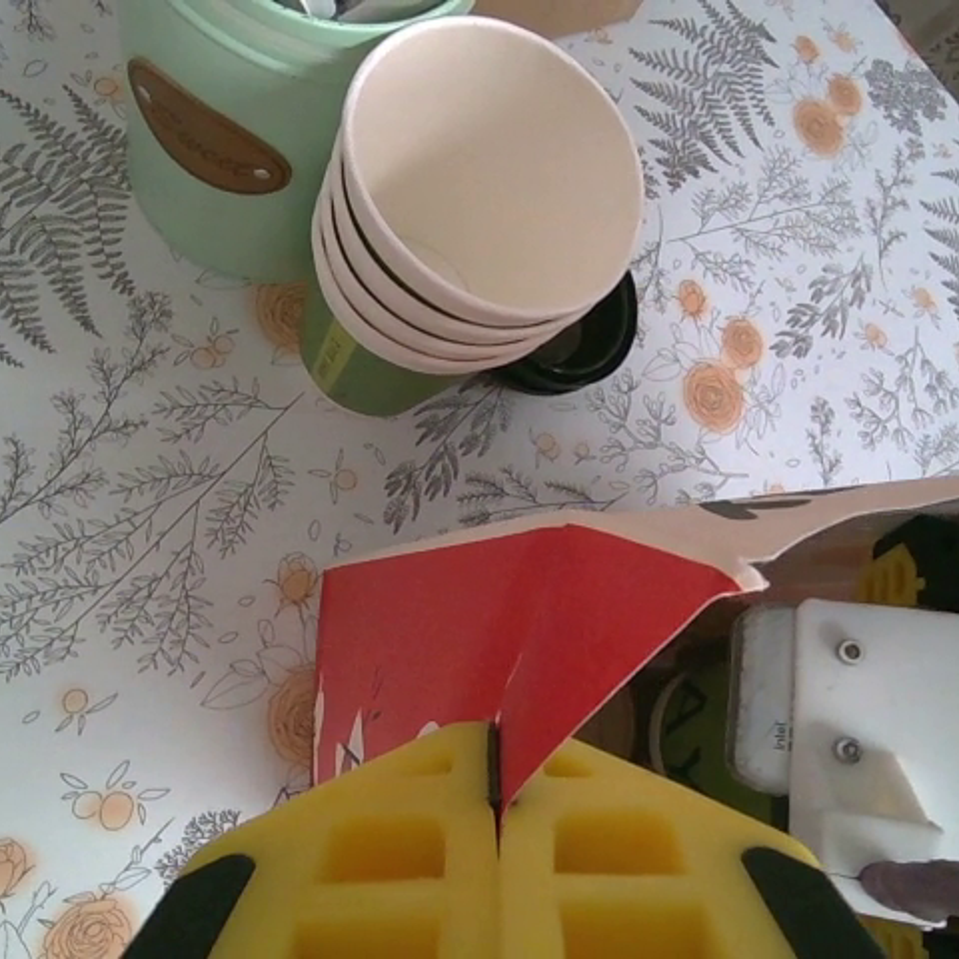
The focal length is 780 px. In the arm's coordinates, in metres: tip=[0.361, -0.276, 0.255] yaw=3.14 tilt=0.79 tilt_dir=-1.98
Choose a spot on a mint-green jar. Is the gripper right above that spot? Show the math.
Mint-green jar: pixel (238, 80)
Going straight down, the gripper lands at: (274, 711)
Offset right in the image: about -0.034 m
Offset up in the image: about 0.177 m
Image right, in the arm's axes = (cos(yaw), sin(yaw)) = (cos(3.14), sin(3.14)) = (-1.000, 0.002)
Image up, in the arm's axes = (-sin(yaw), cos(yaw)) = (-0.002, -1.000)
Move = offset right * image right + offset up * image up = -0.034 * (-1.000, 0.002) + 0.177 * (-0.002, -1.000) = (0.034, -0.177) m
New position = tip + move = (0.361, -0.276) + (0.034, -0.177) = (0.395, -0.453) m
Distance to move = sqrt(0.034^2 + (-0.177)^2) = 0.180 m
Lined up (within 0.02 m)? 0.180 >= 0.02, so no
